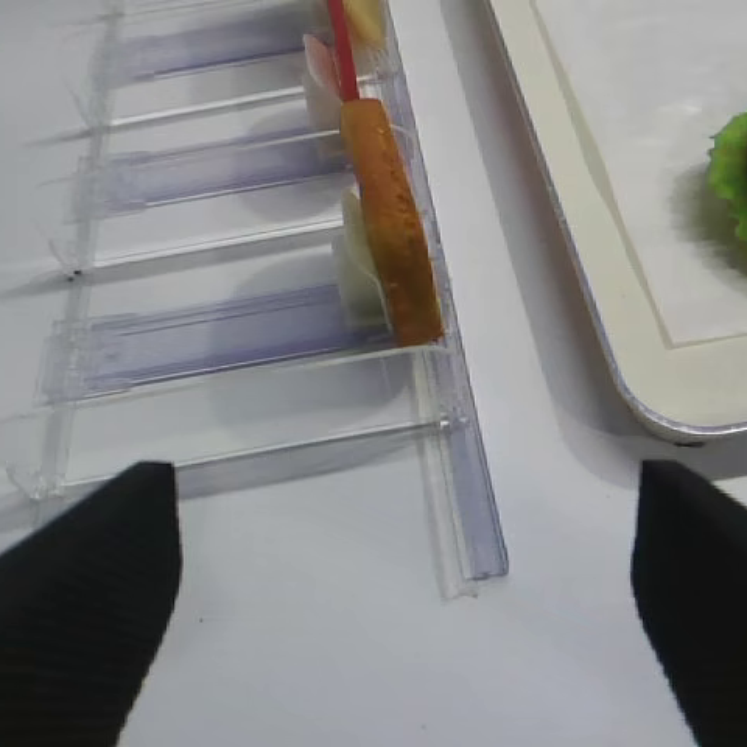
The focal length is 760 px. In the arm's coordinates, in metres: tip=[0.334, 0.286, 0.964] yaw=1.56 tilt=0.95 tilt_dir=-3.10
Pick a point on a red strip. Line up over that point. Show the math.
Red strip: pixel (346, 47)
Going straight down, the gripper lands at: (443, 683)
Gap right in the image ≈ -0.034 m
Gap up in the image ≈ 0.275 m
Image right, in the arm's axes = (cos(yaw), sin(yaw)) = (cos(1.56), sin(1.56)) = (0.011, 1.000)
Image up, in the arm's axes = (-sin(yaw), cos(yaw)) = (-1.000, 0.011)
Move = gap right · image right + gap up · image up = -0.034 · (0.011, 1.000) + 0.275 · (-1.000, 0.011) = (-0.275, -0.031) m
New position = tip + move = (0.334, 0.286) + (-0.275, -0.031) = (0.059, 0.255) m
Distance to move = √((-0.275)² + (-0.031)²) = 0.277 m
Lined up before moving (within 0.02 m)? 0.277 ≥ 0.02, so no
